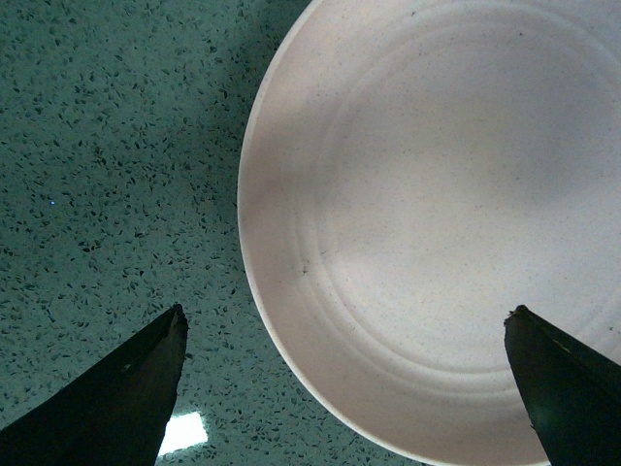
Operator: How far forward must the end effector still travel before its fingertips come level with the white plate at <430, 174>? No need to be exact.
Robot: Approximately 9 cm.
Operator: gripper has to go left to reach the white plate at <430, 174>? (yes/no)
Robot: No.
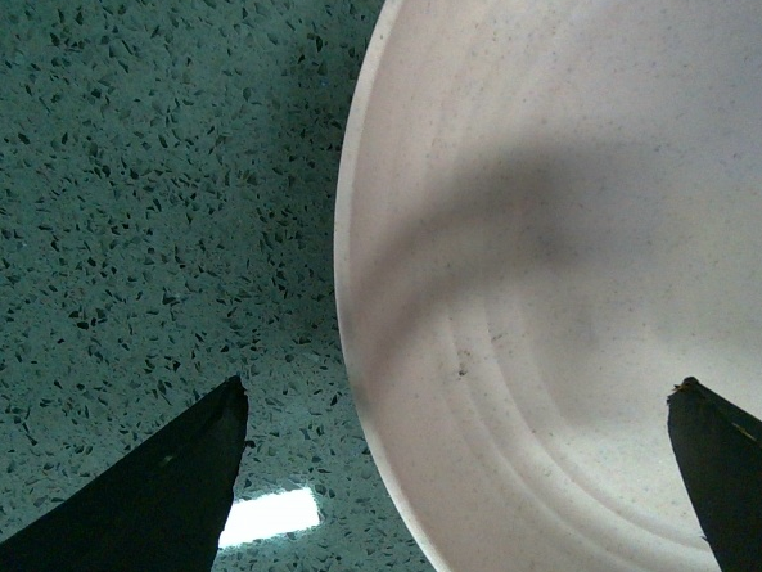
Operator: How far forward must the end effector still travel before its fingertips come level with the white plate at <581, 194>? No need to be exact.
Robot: Approximately 4 cm.
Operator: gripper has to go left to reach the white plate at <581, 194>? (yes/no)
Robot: No.
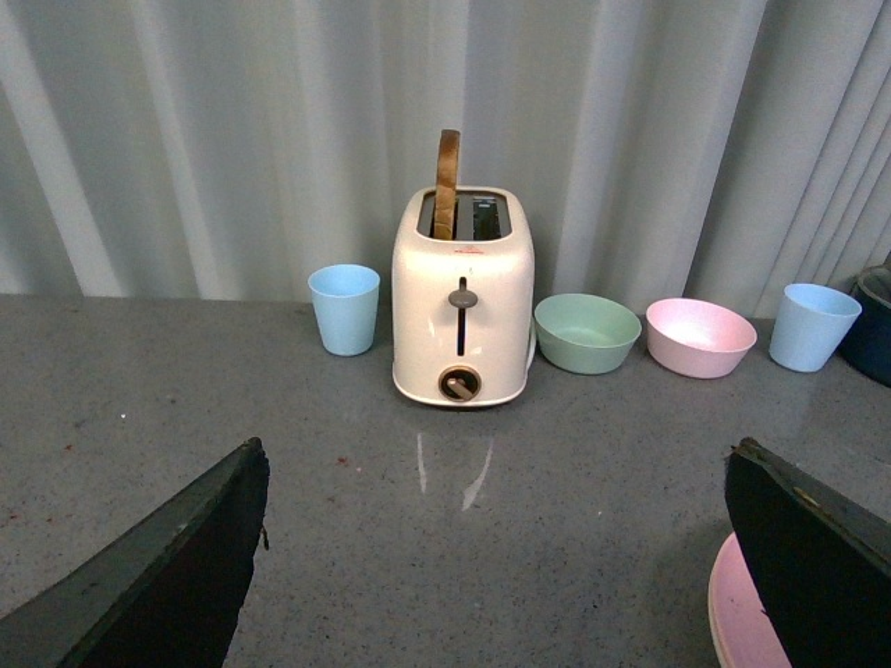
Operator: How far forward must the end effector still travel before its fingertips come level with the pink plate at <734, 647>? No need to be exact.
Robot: Approximately 12 cm.
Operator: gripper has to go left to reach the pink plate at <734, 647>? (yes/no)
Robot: No.
